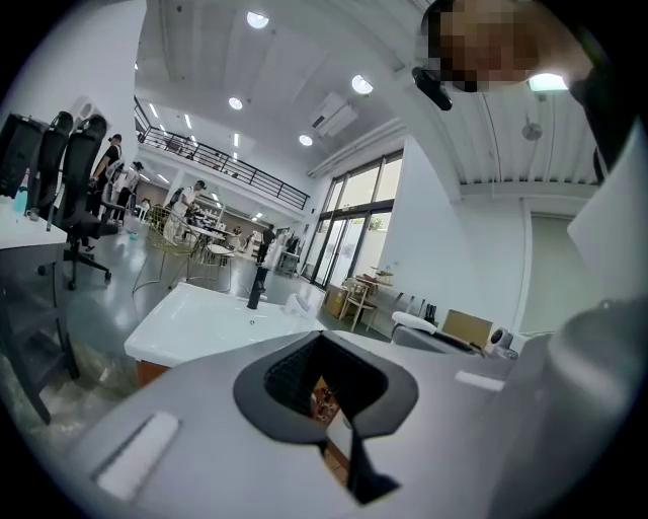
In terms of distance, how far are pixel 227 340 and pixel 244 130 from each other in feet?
24.23

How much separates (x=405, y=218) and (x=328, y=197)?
3.91m

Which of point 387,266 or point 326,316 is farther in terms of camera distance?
point 387,266

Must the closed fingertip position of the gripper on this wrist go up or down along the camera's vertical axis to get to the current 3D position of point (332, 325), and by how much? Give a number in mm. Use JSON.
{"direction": "down", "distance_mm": 923}

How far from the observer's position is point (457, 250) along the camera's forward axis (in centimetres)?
177.8

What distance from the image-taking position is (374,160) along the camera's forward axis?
4356mm

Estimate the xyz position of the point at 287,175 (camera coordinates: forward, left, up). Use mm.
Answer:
(6220, 1407, 3549)

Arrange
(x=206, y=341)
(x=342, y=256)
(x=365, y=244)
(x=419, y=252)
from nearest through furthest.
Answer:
(x=206, y=341) → (x=419, y=252) → (x=365, y=244) → (x=342, y=256)

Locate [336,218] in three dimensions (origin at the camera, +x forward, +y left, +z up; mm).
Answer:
(5053, -602, 1273)

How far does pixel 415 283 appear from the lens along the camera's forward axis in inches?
85.96

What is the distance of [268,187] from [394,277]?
579.3cm

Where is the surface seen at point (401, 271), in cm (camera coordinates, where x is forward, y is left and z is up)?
(244.6, -143.4, -26.5)

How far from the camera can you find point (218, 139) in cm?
467.0

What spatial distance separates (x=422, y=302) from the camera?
5.597 ft

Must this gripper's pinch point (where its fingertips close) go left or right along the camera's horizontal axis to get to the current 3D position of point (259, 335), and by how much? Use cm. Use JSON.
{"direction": "left", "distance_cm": 19.8}

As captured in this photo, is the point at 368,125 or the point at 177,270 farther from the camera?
the point at 368,125

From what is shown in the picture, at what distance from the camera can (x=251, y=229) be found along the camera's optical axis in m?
6.29

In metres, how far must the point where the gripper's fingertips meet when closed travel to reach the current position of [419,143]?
2.09

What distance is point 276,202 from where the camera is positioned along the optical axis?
587.9cm

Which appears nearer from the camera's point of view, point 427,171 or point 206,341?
point 206,341

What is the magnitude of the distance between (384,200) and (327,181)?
10.588ft

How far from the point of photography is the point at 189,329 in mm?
295

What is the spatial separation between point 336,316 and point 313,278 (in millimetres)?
2685

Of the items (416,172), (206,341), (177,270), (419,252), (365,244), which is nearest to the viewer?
(206,341)

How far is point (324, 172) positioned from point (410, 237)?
518.1 cm

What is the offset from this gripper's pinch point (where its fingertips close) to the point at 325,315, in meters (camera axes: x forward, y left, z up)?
(2.218, -0.098, -0.903)

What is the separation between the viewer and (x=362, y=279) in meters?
2.42
